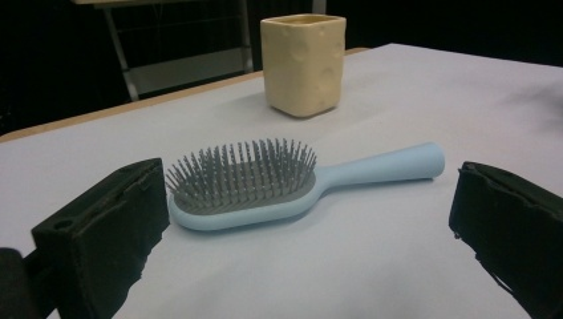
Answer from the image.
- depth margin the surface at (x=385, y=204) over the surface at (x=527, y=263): 165 mm.
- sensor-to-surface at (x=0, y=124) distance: 1277 mm.
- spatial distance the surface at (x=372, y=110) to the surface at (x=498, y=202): 325 mm.
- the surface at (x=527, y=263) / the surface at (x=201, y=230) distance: 190 mm.
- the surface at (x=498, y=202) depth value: 73 mm.
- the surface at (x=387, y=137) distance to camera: 321 mm.
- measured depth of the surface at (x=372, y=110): 382 mm.
